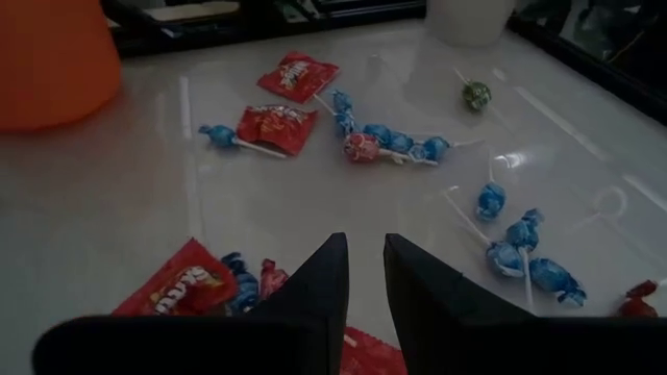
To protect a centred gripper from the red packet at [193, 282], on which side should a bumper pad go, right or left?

Left

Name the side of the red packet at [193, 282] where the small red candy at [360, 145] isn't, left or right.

Left

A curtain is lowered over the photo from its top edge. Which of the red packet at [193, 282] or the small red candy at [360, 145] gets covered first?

The small red candy

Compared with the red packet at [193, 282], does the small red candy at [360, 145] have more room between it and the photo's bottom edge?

Yes

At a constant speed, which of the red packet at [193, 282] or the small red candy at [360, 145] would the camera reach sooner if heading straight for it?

The red packet

